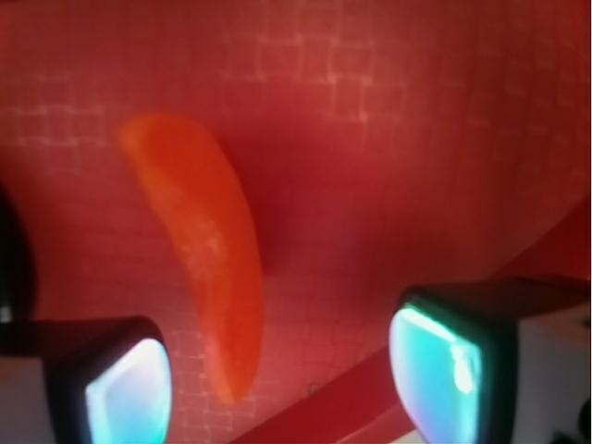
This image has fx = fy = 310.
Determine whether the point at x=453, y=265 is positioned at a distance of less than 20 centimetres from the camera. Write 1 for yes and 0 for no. 1
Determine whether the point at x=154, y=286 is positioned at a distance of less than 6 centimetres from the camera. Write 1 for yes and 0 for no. 0
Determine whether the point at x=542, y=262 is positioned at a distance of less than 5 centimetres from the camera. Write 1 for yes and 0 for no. 0
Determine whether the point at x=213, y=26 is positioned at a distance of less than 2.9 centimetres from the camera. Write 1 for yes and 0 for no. 0
